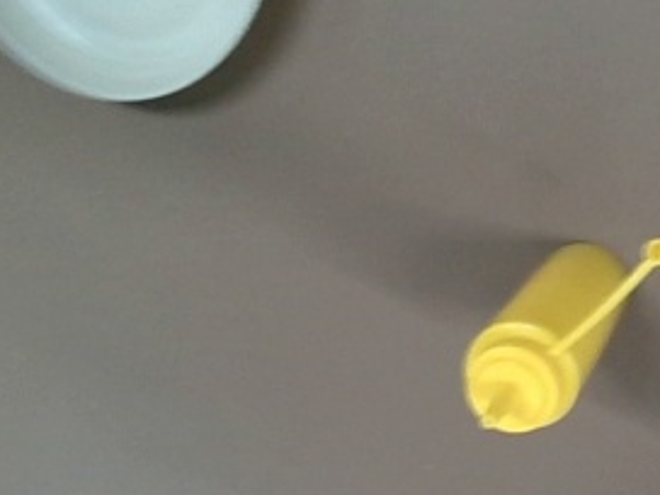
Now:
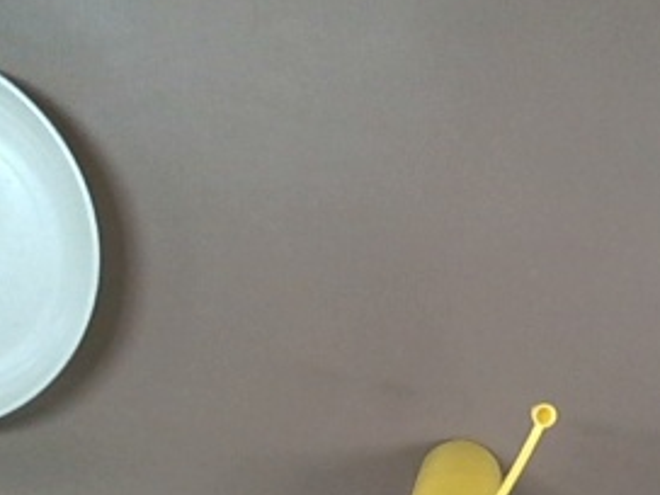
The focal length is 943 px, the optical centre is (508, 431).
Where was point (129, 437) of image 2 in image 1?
[271, 151]
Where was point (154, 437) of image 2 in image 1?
[294, 157]
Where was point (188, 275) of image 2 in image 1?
out of view
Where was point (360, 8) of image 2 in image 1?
out of view
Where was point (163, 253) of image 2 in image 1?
out of view
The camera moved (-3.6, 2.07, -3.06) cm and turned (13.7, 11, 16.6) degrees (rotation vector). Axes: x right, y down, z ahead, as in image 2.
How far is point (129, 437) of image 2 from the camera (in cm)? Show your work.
In image 1: (271, 151)
Lens distortion: small
Without the rotation = (271, 151) rotated by (-13.7, -11, -16.6) degrees = (37, 478)
Parallax in x = 37 - 129 = -92 px
Pixels from centre = 37 - 508 = -471 px
Depth = (focal length * move right - pixels from centre * move ahead) / parallax = (943 * (-3.6) - (-471) * (-3.06)) / (-92) = (-3394.8 - 1441.26) / (-92) = -4836.06 / (-92) = 52.6 cm
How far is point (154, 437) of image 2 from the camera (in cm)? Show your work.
In image 1: (294, 157)
Lens distortion: small
Without the rotation = (294, 157) rotated by (-13.7, -11, -16.6) degrees = (64, 478)
Parallax in x = 64 - 154 = -90 px
Pixels from centre = 64 - 508 = -444 px
Depth = (focal length * move right - pixels from centre * move ahead) / parallax = (943 * (-3.6) - (-444) * (-3.06)) / (-90) = (-3394.8 - 1358.64) / (-90) = -4753.44 / (-90) = 52.8 cm
